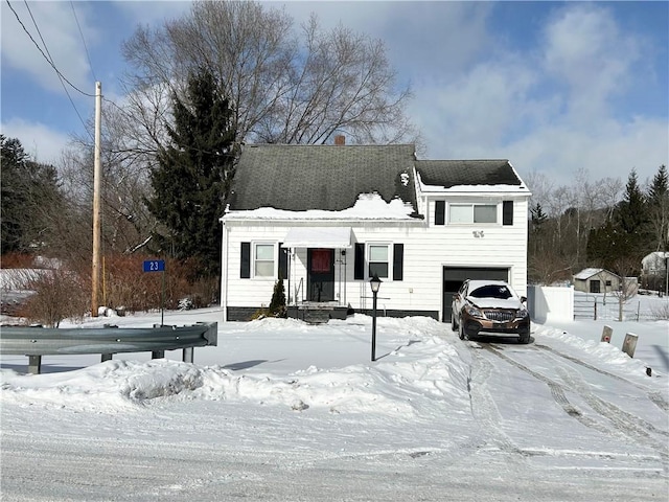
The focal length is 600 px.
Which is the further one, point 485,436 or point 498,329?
point 498,329

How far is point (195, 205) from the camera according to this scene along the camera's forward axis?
2886 centimetres

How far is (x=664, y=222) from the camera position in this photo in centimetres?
6694

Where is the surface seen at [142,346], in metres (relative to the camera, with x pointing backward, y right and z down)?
(-8.16, -2.62, 1.30)

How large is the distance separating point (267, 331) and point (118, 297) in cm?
851

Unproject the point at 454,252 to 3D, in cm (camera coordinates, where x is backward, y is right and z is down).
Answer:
(-2116, 423, 6)

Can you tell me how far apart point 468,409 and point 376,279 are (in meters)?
4.17

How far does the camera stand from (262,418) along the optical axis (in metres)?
6.65

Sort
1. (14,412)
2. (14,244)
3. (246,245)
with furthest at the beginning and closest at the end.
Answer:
(14,244) → (246,245) → (14,412)

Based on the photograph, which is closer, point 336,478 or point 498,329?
point 336,478

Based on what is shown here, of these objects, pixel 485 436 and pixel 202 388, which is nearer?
pixel 485 436

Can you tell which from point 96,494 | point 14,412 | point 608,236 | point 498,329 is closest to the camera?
point 96,494

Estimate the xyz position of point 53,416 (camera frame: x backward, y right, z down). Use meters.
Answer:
(-6.30, -2.95, 1.74)

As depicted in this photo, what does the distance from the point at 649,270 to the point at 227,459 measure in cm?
6070

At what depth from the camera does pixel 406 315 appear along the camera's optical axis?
2119 cm

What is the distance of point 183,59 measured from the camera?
36.1 metres

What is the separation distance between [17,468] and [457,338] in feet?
43.6

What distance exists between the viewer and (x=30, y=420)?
614 cm

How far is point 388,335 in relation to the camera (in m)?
16.6

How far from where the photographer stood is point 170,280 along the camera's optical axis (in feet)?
81.4

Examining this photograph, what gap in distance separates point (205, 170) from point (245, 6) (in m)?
12.6

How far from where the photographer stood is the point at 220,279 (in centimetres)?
2845

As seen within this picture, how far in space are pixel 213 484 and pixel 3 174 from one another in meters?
49.2
